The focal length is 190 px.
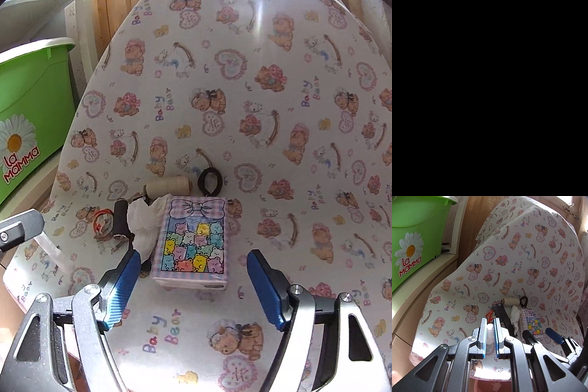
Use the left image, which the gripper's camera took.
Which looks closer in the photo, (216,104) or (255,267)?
(255,267)

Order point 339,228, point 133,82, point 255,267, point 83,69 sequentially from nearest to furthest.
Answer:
1. point 255,267
2. point 339,228
3. point 133,82
4. point 83,69

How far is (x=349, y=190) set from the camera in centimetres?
18.9

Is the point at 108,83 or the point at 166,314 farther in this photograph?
the point at 108,83

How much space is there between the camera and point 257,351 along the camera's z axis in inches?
3.40

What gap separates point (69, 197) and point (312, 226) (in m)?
0.33

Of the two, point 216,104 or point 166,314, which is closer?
point 166,314

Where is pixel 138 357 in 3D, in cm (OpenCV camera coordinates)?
(-4.0, 11.2, 8.7)

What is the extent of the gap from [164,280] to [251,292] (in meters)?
0.07

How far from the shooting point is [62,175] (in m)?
0.23

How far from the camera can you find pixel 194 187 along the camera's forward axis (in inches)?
8.60

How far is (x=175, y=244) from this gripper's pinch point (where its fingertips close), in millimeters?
16

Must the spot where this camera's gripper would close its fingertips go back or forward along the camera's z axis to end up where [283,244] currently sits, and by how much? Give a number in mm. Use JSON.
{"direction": "forward", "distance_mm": 26}

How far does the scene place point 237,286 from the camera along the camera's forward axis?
0.422 ft

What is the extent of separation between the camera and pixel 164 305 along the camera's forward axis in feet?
0.40

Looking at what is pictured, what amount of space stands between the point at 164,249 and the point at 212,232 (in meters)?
0.04

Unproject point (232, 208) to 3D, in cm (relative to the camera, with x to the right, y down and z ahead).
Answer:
(3.9, 1.3, 19.3)

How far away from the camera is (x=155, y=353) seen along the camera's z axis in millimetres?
91

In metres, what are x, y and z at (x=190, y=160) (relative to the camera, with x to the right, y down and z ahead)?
(-0.006, -0.042, 0.218)

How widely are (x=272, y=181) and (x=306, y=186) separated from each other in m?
0.05

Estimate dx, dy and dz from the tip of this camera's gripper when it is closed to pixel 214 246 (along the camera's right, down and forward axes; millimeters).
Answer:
(13, -6, -2)

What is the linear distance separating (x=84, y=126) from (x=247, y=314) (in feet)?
0.87

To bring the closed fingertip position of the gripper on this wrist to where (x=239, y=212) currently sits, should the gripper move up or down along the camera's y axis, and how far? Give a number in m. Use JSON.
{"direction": "up", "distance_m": 0.024}

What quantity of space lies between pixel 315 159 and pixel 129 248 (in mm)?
228

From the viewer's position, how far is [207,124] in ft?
0.65

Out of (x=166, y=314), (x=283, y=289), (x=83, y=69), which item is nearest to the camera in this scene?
(x=283, y=289)

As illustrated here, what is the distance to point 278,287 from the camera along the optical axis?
2.87 inches
